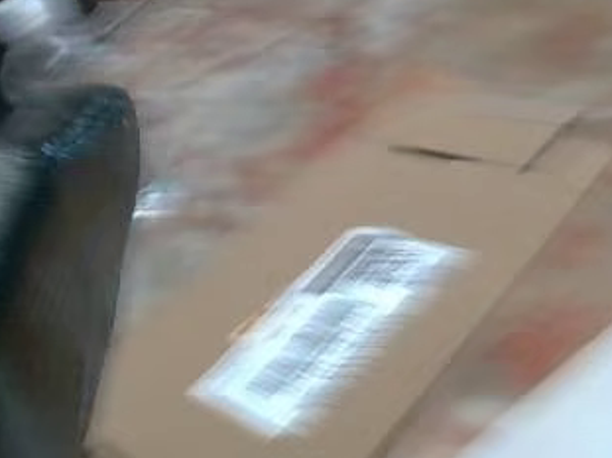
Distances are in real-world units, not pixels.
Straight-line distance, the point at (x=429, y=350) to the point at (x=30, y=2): 285 millimeters.
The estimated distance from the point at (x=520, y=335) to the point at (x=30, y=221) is 226 millimeters.
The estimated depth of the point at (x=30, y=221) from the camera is 65 millimeters.
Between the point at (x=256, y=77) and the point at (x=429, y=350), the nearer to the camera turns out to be the point at (x=429, y=350).
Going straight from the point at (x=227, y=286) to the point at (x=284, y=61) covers 297 millimeters.
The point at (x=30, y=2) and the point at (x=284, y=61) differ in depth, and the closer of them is the point at (x=30, y=2).
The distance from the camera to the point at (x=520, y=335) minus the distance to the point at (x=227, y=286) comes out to -73 millimeters.
